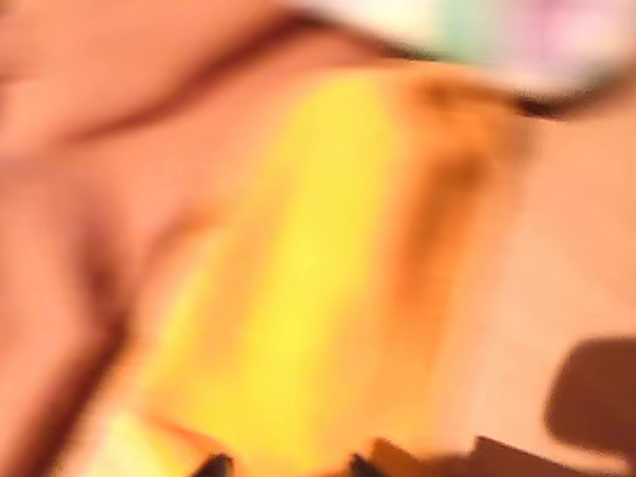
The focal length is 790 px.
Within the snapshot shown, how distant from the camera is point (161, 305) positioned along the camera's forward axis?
213mm

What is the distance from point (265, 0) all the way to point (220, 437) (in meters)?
0.106

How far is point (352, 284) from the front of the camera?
0.563 feet

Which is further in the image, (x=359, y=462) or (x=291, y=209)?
(x=291, y=209)

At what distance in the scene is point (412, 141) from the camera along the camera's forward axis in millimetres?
166

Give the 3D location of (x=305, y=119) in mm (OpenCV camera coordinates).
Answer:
(-3, -26, 177)

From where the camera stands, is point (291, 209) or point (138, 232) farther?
point (138, 232)

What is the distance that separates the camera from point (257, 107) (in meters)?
0.207

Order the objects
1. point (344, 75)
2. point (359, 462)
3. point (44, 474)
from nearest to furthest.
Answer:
1. point (359, 462)
2. point (344, 75)
3. point (44, 474)

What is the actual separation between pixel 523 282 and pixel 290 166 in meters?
0.067

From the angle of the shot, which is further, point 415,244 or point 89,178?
point 89,178

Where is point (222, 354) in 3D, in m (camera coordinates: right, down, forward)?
(-0.022, 0.027, 0.181)

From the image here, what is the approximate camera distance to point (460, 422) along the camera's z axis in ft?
0.632

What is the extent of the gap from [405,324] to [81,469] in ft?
0.318

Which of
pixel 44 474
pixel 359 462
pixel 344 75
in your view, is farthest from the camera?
pixel 44 474

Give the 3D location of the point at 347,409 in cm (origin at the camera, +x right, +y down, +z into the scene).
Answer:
(0.7, 3.9, 17.9)

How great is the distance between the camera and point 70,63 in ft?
0.676

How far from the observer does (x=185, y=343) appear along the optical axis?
18.4 centimetres

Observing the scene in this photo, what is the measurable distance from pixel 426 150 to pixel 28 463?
0.135 metres

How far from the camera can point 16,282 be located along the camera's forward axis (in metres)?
0.210

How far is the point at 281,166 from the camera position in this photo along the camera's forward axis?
0.586ft

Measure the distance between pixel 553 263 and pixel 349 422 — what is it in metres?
0.065
